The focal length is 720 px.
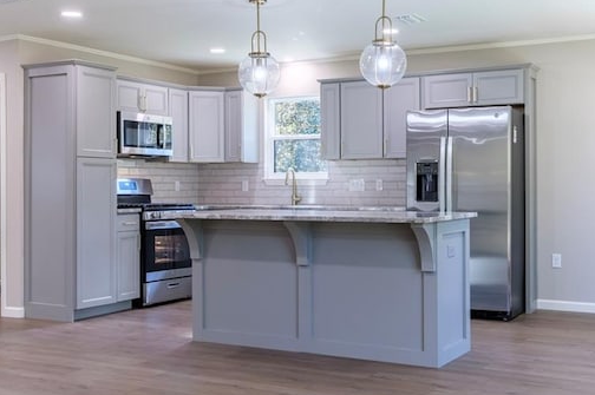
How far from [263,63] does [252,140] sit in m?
3.00

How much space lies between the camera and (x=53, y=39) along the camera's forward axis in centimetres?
666

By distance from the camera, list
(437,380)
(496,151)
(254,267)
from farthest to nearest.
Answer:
1. (496,151)
2. (254,267)
3. (437,380)

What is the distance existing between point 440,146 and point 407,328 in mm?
2320

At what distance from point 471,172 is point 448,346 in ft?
7.00

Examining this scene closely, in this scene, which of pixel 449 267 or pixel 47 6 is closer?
pixel 449 267

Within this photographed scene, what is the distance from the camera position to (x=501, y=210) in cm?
614

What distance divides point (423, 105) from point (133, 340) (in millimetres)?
3352

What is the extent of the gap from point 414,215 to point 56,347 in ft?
8.95

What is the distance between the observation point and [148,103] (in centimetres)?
731

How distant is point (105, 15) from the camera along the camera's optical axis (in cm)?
576

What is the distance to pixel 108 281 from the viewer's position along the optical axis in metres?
6.52

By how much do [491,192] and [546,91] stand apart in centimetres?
119

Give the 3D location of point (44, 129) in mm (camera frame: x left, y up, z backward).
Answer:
(2213, 599, -6342)

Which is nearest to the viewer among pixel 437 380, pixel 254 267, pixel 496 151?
pixel 437 380

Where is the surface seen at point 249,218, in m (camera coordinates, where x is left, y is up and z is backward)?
(0.31, -0.14, -4.68)

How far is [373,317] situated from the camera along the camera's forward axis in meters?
4.61

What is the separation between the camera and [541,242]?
6594 millimetres

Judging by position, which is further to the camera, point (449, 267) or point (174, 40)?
point (174, 40)

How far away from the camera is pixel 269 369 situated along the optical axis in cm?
443

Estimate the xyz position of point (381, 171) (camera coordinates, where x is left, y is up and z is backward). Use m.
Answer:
(-0.86, 0.26, -7.30)

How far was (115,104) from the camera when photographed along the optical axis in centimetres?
662

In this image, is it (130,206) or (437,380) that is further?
(130,206)
